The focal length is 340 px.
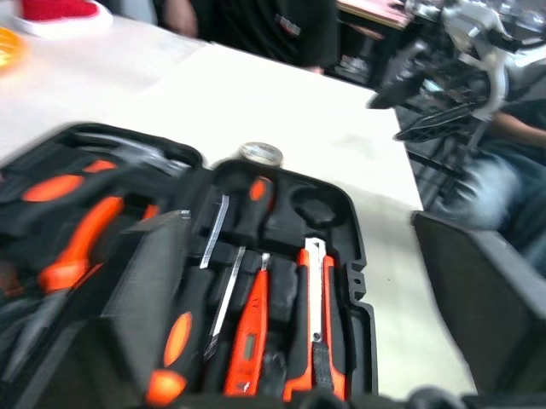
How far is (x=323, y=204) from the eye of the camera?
32.6cm

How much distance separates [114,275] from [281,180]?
0.905ft

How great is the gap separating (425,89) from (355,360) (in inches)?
11.83

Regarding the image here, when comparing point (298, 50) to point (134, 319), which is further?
point (298, 50)

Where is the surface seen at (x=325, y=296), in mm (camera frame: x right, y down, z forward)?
(38, 66, 239)

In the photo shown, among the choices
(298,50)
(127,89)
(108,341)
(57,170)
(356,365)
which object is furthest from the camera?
(298,50)

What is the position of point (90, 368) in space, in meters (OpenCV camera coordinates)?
(-0.032, 0.029, 0.059)

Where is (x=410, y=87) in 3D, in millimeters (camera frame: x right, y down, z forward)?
(159, -135, 384)

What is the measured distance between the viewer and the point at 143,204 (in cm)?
26.8

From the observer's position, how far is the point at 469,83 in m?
0.33

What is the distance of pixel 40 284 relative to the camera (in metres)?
0.19

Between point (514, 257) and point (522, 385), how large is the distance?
2.5 centimetres

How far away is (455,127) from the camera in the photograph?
14.05 inches

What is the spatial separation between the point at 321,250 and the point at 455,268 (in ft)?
0.64

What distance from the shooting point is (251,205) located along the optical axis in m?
0.29

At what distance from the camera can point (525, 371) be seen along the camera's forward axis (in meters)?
0.06

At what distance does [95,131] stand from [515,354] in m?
0.35

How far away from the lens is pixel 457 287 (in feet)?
0.26

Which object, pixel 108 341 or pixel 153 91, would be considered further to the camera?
pixel 153 91

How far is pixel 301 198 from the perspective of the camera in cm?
32.4

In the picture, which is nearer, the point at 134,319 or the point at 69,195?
the point at 134,319

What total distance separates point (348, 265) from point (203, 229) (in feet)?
0.37

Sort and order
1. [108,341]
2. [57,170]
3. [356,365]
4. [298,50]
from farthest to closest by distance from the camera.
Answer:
1. [298,50]
2. [57,170]
3. [356,365]
4. [108,341]
